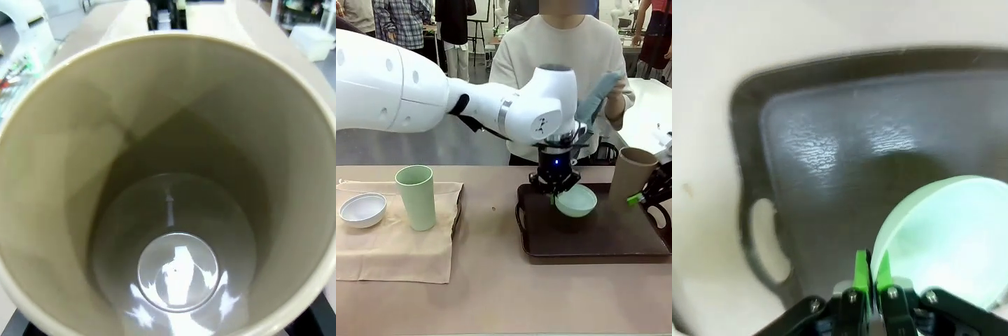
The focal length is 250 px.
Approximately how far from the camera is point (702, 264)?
0.221 metres

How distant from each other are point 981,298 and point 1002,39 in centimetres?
25.2

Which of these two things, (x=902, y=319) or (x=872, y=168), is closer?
(x=902, y=319)

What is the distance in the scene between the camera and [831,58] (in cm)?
19.4

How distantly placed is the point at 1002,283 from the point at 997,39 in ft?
0.771

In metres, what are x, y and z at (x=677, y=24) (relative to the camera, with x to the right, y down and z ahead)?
(-0.147, -0.127, 0.168)

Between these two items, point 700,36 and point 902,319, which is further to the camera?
point 700,36

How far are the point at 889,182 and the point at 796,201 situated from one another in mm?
84

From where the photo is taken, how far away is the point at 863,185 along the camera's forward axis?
0.723 ft

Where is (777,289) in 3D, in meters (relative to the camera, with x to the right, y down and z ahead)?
(-0.065, 0.123, 0.234)

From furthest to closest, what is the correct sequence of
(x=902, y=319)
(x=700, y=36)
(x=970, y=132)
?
(x=970, y=132), (x=700, y=36), (x=902, y=319)

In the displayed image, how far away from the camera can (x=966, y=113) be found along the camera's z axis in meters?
0.218

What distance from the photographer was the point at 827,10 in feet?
0.608

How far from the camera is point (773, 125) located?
0.657 feet

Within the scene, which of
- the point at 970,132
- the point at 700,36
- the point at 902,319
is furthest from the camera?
the point at 970,132

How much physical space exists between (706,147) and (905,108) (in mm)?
175

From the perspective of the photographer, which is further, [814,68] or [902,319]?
[814,68]

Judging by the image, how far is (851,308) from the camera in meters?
0.088

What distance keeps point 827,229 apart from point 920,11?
0.718ft

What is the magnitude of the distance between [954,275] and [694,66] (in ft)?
0.857

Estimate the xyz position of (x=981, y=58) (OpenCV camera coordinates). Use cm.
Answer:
(13.7, -10.8, 20.6)

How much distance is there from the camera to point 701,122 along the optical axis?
0.193 metres

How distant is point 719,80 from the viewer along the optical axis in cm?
18.7
